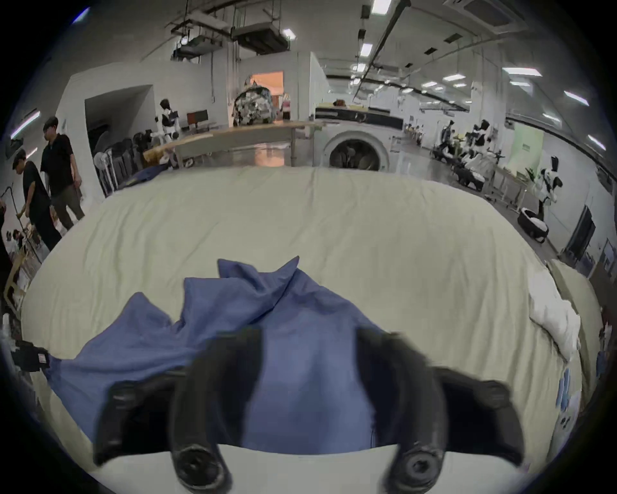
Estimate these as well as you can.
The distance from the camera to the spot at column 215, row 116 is 170 in.
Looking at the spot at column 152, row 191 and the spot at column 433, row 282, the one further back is the spot at column 152, row 191.
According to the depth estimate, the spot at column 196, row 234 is 13 in from the camera.
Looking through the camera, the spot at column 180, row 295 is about 9 in away.
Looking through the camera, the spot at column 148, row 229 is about 14 in away.
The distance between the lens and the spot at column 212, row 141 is 29 in.
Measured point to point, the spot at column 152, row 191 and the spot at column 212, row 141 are 15 in apart.
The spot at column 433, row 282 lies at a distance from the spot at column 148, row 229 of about 25 in.
